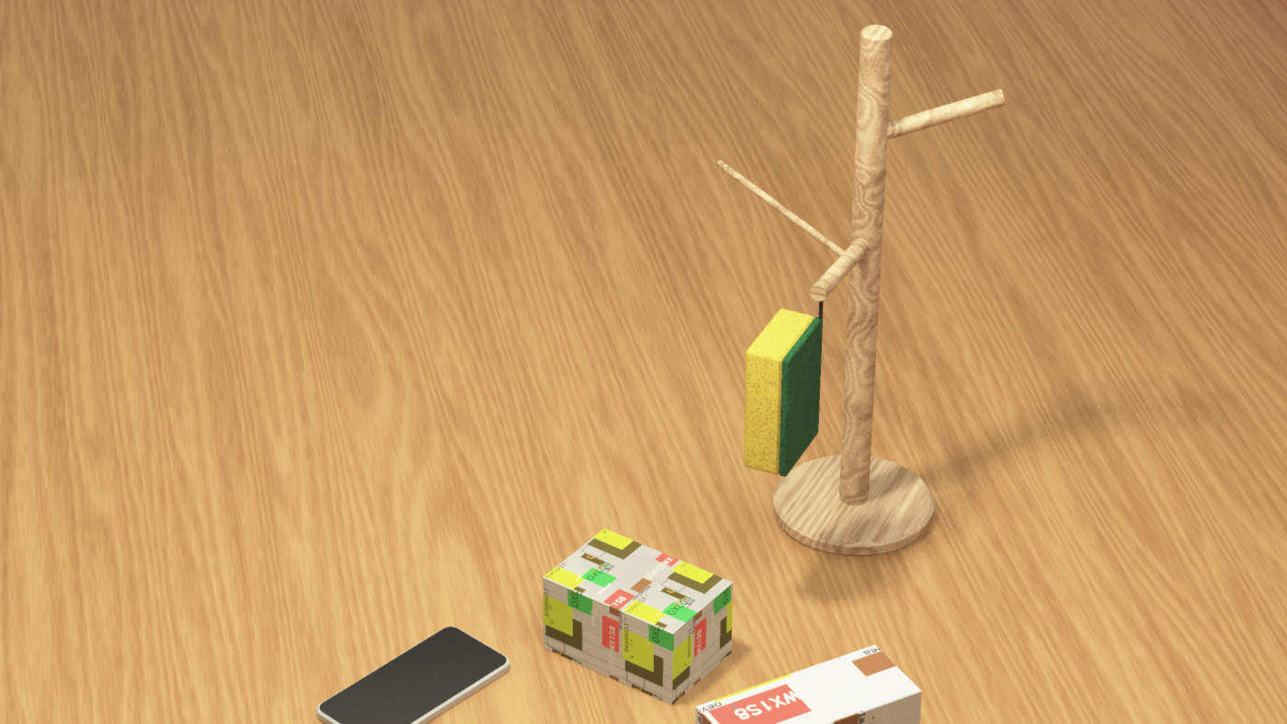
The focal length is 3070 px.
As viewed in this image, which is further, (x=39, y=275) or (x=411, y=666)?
(x=39, y=275)

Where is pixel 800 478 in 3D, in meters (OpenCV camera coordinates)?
(0.132, 0.098, 2.589)

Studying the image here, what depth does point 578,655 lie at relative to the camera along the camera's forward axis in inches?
94.07

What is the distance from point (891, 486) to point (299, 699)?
1.789 feet

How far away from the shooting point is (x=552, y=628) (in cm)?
239.4

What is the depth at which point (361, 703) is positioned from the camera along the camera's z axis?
92.06 inches

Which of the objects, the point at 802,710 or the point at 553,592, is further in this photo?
the point at 553,592

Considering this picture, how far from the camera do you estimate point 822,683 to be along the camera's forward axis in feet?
7.304

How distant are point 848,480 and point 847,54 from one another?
2.859ft

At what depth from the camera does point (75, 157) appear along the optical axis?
3.095m

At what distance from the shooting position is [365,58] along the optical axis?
3288 millimetres

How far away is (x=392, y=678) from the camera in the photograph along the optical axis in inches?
93.09

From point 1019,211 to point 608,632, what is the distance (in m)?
0.841

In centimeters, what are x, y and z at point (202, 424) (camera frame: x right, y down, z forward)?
(-38.5, 5.4, 268.1)

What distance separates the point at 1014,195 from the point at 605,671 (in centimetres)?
86.9

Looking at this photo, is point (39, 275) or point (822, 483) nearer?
point (822, 483)

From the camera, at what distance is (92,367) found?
276.0 cm
